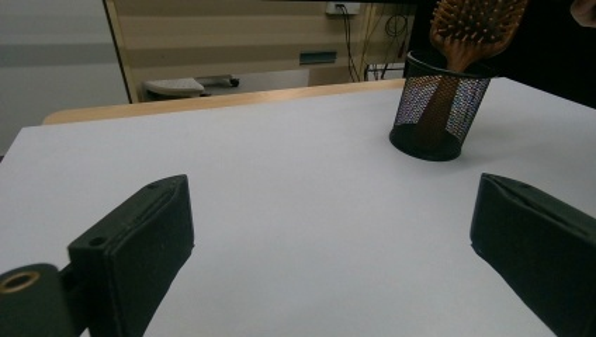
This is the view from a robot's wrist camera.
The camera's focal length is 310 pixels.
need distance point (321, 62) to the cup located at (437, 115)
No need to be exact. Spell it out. one hundred thirty-seven centimetres
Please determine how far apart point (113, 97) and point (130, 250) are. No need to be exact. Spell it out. one hundred forty centimetres
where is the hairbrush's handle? inside the black holder
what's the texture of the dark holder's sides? its sides are a see-through mesh with lots of tiny holes.
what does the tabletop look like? it's a plain white surface with a light wood edge along the back.
